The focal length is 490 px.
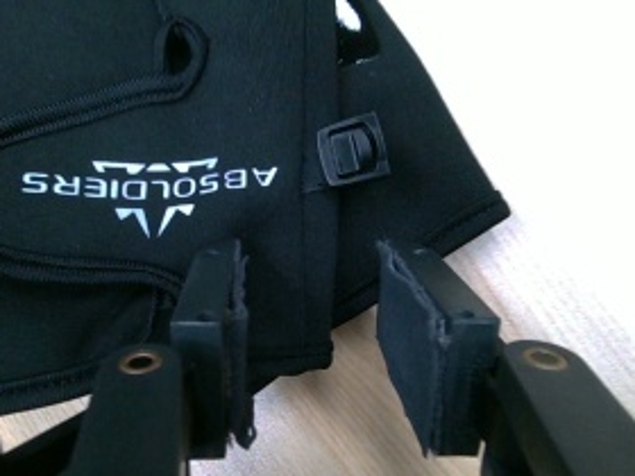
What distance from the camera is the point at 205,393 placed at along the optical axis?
0.226 ft

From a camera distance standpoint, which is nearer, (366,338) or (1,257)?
(1,257)

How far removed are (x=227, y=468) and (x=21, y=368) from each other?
55 mm

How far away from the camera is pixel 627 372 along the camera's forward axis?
11.6 cm

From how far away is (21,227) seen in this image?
0.091 m

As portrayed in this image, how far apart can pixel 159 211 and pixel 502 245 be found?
0.078m

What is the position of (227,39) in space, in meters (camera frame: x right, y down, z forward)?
(-0.018, -0.039, 0.095)

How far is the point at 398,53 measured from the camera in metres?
0.103

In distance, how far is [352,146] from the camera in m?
0.096

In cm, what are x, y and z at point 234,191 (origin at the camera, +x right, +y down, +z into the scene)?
(-1.6, -0.9, 9.4)

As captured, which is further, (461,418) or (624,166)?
(624,166)

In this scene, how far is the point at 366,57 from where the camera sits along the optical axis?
0.102 meters

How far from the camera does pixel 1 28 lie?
94 millimetres

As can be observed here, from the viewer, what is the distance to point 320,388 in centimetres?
11.9

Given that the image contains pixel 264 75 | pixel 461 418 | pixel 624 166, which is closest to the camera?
pixel 461 418

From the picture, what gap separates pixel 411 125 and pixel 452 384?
53 mm

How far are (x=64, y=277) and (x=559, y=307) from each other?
0.107 meters

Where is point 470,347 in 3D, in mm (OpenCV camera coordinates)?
(21, 15, 71)

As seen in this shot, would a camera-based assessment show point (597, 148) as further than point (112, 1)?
Yes

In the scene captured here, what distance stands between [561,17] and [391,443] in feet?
0.356

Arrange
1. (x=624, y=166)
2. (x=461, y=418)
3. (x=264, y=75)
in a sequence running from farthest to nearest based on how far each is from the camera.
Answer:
1. (x=624, y=166)
2. (x=264, y=75)
3. (x=461, y=418)

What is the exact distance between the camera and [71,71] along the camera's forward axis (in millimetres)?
94

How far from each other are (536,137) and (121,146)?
94 mm
